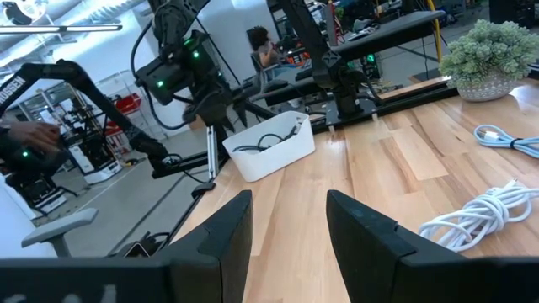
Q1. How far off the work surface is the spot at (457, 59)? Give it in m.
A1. about 0.098 m

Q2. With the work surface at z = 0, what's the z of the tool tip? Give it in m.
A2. about 0.201 m

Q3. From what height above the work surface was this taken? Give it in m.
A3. about 0.260 m

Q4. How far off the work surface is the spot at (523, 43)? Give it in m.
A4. about 0.103 m

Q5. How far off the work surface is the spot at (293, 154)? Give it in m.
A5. about 0.017 m

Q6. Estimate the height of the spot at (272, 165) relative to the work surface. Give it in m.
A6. about 0.018 m

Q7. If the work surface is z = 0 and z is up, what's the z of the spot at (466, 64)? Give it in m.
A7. about 0.090 m

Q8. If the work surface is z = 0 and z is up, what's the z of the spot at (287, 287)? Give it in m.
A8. about 0.000 m

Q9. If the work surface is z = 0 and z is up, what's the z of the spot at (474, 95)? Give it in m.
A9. about 0.021 m

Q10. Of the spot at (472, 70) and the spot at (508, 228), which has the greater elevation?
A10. the spot at (472, 70)

